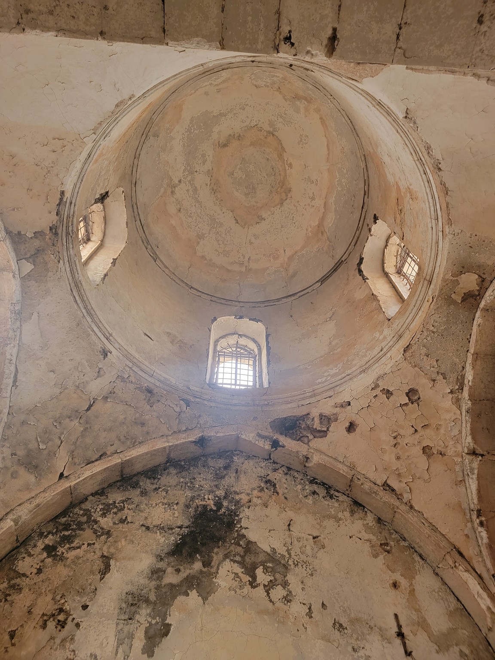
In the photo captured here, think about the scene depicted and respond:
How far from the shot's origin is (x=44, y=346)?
554 cm

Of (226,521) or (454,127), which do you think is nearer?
(454,127)

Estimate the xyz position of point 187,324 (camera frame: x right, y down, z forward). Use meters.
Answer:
(-1.06, -0.10, 7.50)

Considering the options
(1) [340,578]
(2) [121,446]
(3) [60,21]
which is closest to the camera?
(3) [60,21]

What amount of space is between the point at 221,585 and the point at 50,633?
5.68 ft

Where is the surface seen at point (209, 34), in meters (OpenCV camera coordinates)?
(-0.28, -2.20, 3.17)

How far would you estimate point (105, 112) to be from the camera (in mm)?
4309

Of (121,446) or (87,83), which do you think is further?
(121,446)

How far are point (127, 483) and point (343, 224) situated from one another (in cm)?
557

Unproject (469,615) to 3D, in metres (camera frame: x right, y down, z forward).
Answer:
(2.46, 3.17, 4.74)

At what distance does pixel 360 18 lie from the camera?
10.3ft

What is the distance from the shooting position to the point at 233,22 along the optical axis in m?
3.15

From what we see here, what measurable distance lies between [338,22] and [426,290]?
3330 millimetres

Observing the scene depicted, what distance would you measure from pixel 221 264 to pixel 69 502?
490 cm

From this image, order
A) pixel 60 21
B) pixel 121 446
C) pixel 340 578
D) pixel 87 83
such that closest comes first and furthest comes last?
pixel 60 21
pixel 87 83
pixel 340 578
pixel 121 446

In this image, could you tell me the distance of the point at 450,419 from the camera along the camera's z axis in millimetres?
5512

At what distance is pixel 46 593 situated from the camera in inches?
174

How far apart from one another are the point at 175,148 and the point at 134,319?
3444mm

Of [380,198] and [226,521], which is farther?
[380,198]

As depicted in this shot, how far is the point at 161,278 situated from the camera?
770 centimetres

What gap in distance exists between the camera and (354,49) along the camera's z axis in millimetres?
3219

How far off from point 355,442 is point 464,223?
3129 mm

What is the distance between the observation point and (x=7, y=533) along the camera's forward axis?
470 cm
